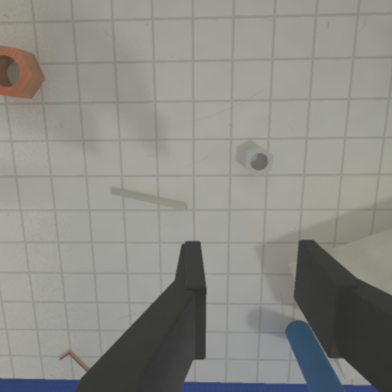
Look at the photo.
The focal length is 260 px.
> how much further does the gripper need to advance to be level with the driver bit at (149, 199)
approx. 10.3 cm
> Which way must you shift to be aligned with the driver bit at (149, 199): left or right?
left
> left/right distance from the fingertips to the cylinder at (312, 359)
right 7.0 cm
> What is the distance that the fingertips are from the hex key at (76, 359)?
approx. 22.9 cm
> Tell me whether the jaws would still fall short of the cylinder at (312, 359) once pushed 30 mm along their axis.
yes
